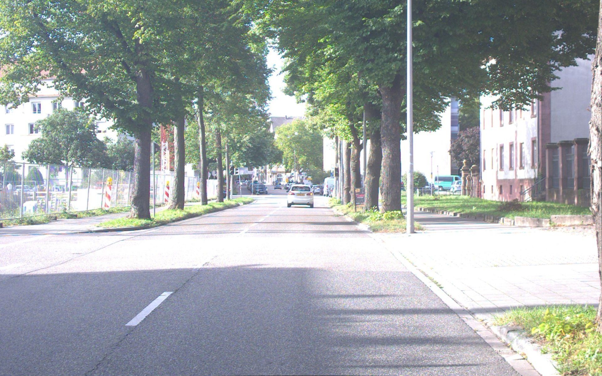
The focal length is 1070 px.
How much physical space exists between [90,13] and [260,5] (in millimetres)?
8465

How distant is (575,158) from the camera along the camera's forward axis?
204ft

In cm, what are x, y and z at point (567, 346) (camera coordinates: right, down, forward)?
(202, 122, 810)

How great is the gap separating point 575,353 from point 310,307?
14.7 feet

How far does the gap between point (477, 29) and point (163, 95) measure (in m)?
11.5

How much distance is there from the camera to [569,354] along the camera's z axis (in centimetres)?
782

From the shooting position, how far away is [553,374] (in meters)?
7.80

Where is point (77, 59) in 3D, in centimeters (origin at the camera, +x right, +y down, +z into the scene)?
(-749, -419, 3630)

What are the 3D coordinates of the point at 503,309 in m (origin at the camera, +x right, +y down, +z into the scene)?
(2.19, 1.33, 11.54)

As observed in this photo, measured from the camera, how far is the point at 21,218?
34263 mm

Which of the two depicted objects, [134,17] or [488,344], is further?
[134,17]

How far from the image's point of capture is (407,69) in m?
32.0

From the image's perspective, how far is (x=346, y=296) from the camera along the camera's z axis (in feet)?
42.5

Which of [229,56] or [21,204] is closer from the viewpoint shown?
[21,204]

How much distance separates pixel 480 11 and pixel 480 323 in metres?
21.0

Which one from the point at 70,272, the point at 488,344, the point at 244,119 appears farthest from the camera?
the point at 244,119

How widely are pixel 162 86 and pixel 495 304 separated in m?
27.3

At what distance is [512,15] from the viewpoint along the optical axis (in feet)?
110

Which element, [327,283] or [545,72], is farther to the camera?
[545,72]

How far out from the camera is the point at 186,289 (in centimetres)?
1365

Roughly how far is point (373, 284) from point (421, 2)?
17.6 m

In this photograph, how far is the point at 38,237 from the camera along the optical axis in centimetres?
2632

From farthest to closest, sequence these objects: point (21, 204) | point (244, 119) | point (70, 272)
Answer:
point (244, 119) > point (21, 204) > point (70, 272)
